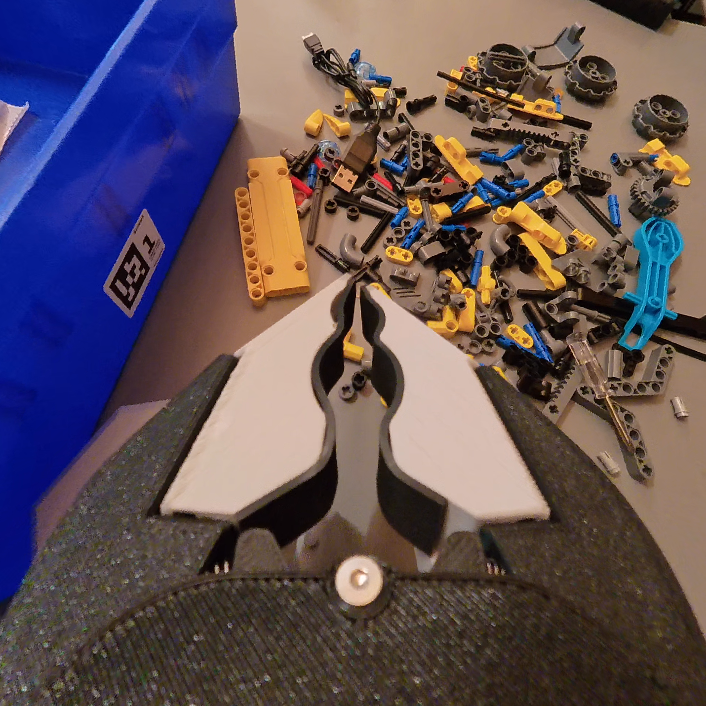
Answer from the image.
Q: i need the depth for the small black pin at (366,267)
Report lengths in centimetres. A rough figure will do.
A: About 21 cm.
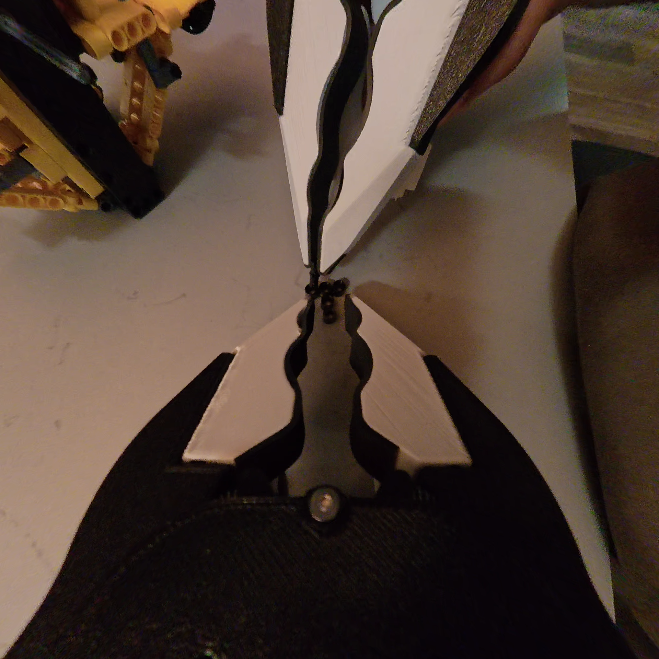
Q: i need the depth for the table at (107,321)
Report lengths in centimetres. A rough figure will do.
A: About 15 cm.
